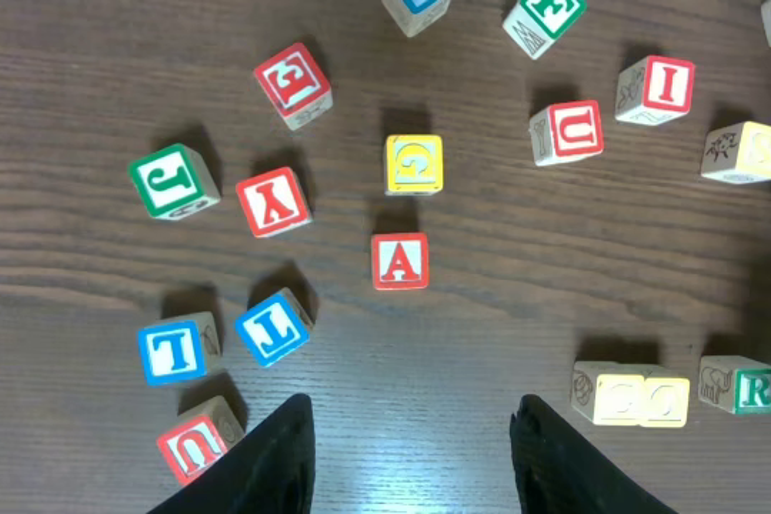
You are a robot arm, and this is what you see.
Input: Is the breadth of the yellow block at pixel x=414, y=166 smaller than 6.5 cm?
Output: yep
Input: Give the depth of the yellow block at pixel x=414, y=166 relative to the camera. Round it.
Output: 25 cm
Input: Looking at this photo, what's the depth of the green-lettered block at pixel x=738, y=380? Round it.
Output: 28 cm
